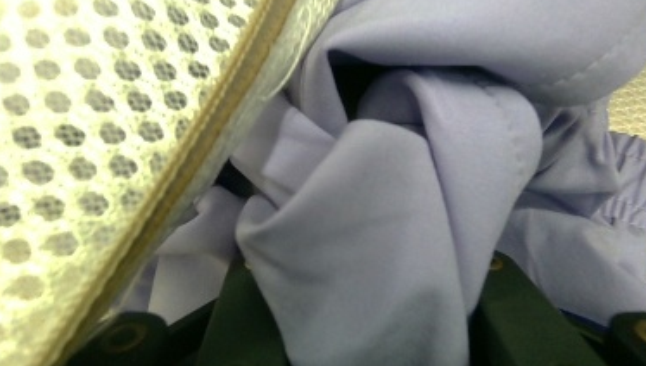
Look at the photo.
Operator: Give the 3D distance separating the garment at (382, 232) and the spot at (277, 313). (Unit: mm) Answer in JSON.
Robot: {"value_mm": 23}
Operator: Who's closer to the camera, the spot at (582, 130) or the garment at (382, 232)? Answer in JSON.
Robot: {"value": "garment at (382, 232)"}
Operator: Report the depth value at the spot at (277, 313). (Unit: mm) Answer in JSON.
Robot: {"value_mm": 64}
